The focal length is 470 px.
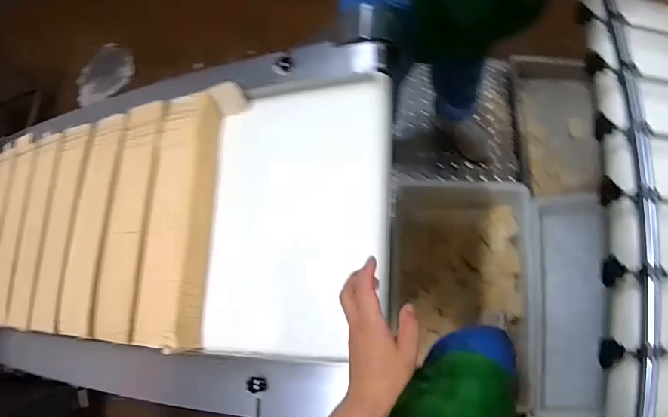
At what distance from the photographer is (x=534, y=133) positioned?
1.479 meters

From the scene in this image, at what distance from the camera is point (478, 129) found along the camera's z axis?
1.497 m

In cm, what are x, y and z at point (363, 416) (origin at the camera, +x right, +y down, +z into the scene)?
(2.6, 19.5, 40.6)

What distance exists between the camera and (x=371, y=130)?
62.4 centimetres

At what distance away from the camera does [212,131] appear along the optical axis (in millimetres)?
694

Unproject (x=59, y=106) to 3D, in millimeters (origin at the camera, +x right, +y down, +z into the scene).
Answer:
(-1460, -569, 2118)

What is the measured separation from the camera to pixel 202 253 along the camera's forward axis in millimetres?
641

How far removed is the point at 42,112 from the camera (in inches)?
82.38

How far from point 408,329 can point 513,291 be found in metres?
0.960

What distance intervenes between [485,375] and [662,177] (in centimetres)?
36.2

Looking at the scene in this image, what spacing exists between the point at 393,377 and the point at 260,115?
0.436 m

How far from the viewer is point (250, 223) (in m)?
0.634

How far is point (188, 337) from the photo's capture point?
594 mm

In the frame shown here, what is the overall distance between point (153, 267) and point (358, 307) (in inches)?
12.90

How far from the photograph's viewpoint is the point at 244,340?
597 mm

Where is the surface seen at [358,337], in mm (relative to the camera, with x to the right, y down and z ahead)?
(24, 129, 451)
